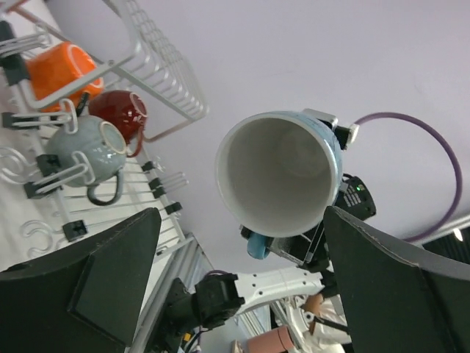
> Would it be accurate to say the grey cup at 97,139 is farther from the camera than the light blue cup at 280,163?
yes
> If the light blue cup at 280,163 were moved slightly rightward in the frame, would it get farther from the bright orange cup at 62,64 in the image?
yes
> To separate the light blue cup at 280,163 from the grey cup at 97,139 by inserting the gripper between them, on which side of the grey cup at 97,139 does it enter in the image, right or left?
right
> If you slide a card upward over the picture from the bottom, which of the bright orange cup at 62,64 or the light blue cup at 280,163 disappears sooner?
the light blue cup
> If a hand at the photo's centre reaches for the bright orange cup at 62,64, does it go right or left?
left
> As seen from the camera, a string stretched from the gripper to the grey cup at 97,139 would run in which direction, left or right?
left
